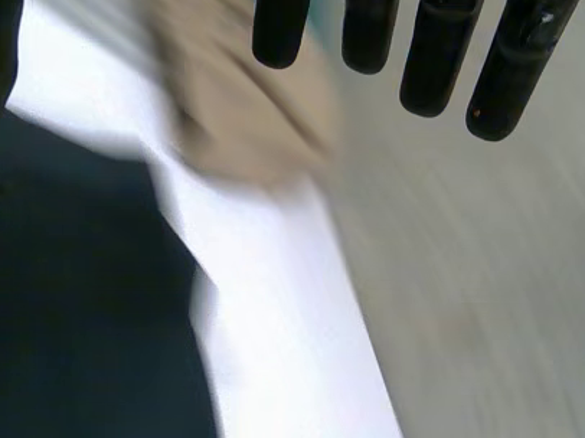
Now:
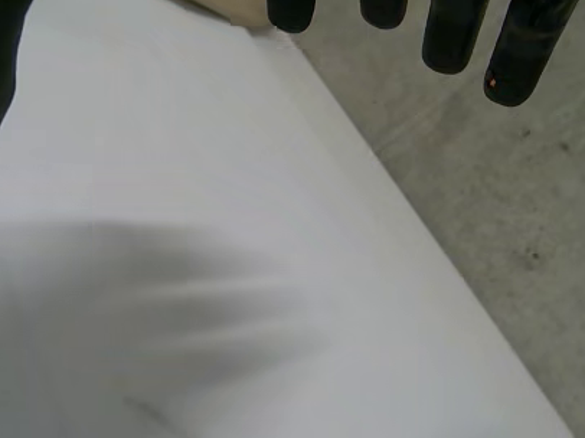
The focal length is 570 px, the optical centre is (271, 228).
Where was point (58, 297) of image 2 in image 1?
out of view
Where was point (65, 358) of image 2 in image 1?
out of view
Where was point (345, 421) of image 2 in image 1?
out of view
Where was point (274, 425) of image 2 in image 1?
out of view
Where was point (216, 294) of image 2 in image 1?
out of view
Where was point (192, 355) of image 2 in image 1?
out of view
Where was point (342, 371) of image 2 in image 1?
out of view
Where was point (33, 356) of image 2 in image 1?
out of view
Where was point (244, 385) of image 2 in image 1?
out of view
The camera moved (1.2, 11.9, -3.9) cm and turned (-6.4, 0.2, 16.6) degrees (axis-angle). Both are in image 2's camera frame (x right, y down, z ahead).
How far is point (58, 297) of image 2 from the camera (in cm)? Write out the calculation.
In image 1: out of view, so can't triangulate
Estimated depth ≈ 19.3 cm
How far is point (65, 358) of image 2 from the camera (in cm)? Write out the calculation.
In image 1: out of view, so can't triangulate
Estimated depth ≈ 18.0 cm
